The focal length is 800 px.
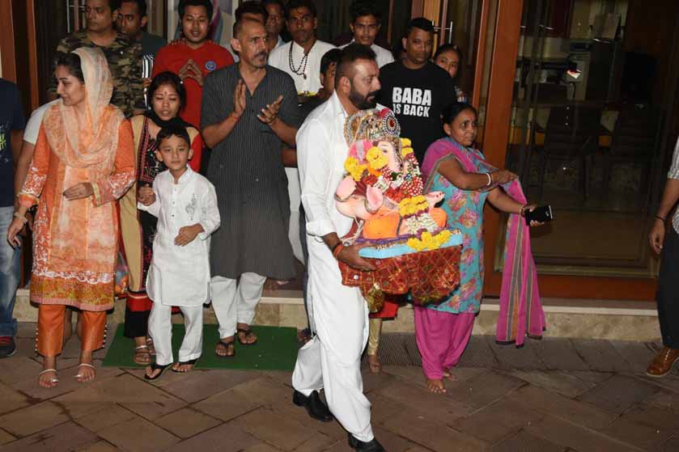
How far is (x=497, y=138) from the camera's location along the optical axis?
5910 millimetres

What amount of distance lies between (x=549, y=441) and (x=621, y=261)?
2277 mm

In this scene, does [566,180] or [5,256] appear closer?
[5,256]

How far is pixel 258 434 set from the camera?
4.47 metres

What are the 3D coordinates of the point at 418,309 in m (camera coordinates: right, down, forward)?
(0.51, 0.54, 5.20)

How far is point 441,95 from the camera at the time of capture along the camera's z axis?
5418mm

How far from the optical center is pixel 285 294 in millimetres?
5957

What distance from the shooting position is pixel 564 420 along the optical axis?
4836 millimetres

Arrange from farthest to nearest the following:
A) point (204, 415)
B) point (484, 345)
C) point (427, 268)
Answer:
point (484, 345) > point (204, 415) > point (427, 268)

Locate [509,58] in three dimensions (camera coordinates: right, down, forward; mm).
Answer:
(1234, -1216, 5793)

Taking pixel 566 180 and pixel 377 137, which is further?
pixel 566 180

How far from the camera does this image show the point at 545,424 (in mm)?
4773

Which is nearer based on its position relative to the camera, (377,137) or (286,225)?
(377,137)

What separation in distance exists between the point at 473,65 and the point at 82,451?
3758mm

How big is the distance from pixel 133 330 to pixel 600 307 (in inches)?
136

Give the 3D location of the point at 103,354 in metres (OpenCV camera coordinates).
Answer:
(-1.59, 0.86, 5.36)

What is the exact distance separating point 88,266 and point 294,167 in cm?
176

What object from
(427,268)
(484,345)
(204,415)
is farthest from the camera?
(484,345)

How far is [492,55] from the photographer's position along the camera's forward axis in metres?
5.79

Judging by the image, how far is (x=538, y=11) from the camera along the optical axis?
588cm

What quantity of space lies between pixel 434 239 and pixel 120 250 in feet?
7.71

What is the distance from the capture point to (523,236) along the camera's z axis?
211 inches

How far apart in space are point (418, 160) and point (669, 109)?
87.7 inches
